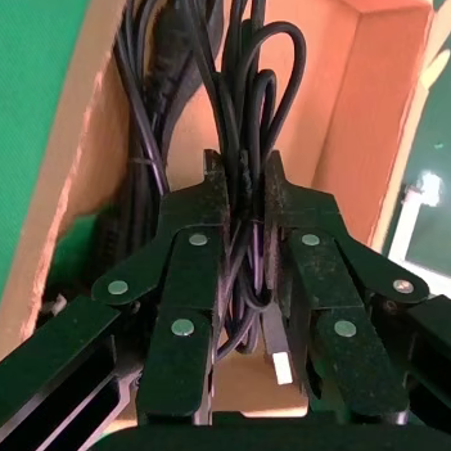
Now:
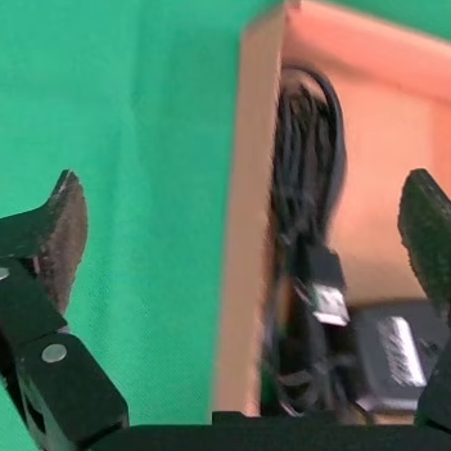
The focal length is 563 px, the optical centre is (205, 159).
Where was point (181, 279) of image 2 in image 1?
out of view
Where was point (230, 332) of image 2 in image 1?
[41, 201]
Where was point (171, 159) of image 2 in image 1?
out of view
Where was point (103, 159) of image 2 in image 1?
out of view
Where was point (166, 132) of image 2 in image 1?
out of view
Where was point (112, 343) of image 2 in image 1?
out of view
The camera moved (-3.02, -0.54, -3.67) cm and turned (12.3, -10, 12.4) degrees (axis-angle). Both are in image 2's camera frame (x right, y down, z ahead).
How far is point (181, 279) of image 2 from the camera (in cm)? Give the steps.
Match in image 1: out of view, so can't triangulate
Depth by eye ≈ 28.8 cm
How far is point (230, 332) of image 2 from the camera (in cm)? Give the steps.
Match in image 1: (41, 201)
Lens distortion: small
Without the rotation = (41, 201) rotated by (-12.3, 10, -12.4) degrees = (164, 347)
Disparity in x = 164 − 230 = -66 px
Pixels from centre = 164 − 205 = -41 px
Depth = (focal length × move right − pixels from centre × move ahead) ÷ disparity = (563 × (-3.02) − (-41) × (-3.67)) ÷ (-66) = (-1700.26 − 150.47) ÷ (-66) = -1850.73 ÷ (-66) = 28.0 cm
